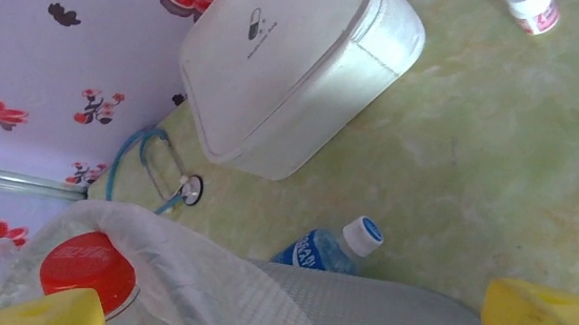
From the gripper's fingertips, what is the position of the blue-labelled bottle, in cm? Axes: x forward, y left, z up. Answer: 27.0, -3.8, -5.6
